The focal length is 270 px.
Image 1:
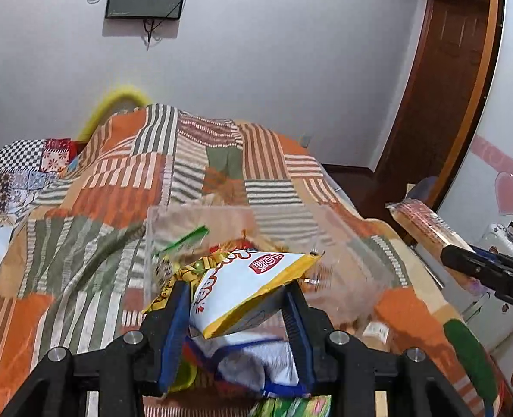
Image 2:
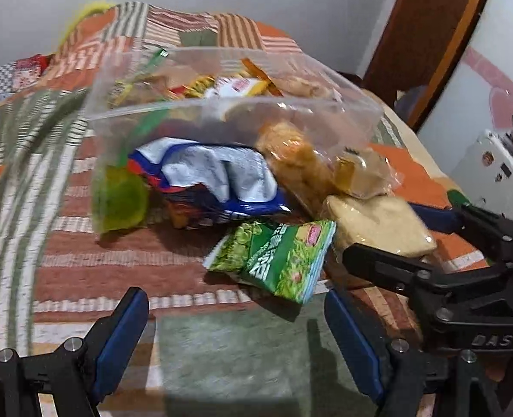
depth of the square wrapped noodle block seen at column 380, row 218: 6.5 inches
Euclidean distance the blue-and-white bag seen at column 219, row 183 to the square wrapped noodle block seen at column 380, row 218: 4.3 inches
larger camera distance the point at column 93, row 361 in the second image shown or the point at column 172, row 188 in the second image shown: the point at column 172, row 188 in the second image shown
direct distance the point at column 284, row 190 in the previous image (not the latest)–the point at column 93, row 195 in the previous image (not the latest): 17.0 inches
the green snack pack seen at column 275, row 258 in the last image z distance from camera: 5.5 inches
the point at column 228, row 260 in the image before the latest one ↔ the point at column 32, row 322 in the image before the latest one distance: 10.3 inches
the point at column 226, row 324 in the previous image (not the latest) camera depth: 3.6 inches
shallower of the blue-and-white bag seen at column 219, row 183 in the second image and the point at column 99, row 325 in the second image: the point at column 99, row 325 in the second image
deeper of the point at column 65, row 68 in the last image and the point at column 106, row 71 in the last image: the point at column 65, row 68 in the last image
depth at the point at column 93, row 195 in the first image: 17.0 inches
